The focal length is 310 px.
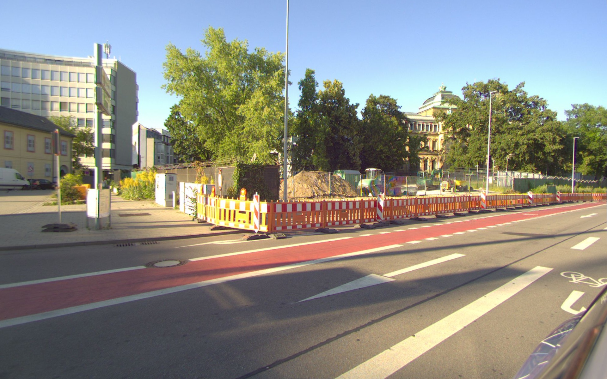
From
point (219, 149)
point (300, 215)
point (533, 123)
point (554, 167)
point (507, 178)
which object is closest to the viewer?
point (300, 215)

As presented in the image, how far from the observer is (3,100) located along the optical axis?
6589cm

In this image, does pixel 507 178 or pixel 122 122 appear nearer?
pixel 507 178

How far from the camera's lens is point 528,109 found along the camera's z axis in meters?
62.6

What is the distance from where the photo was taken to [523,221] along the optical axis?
14112mm

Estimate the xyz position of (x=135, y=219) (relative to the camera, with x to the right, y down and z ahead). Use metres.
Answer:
(-6.30, 1.26, 12.04)

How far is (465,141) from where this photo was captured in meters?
77.6

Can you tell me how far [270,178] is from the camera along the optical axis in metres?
16.8

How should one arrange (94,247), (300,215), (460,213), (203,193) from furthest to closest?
(460,213) → (300,215) → (203,193) → (94,247)

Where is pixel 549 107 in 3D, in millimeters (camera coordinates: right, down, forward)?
(46647, -13995, 58477)

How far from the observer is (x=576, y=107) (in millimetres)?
77321

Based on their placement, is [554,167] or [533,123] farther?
[554,167]

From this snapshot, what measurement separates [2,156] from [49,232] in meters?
49.5

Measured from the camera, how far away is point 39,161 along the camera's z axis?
50882 mm

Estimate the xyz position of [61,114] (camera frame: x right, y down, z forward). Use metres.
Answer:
(-45.61, -13.13, 60.16)

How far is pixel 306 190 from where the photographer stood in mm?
23543

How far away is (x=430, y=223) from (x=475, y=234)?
3225mm

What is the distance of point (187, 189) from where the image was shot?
14.7m

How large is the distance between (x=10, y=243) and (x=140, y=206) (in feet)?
31.5

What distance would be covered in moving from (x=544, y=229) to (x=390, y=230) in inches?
216

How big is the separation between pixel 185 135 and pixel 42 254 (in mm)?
41939

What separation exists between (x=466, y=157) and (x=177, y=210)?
70.8 meters

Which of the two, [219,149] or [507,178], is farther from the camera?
[507,178]
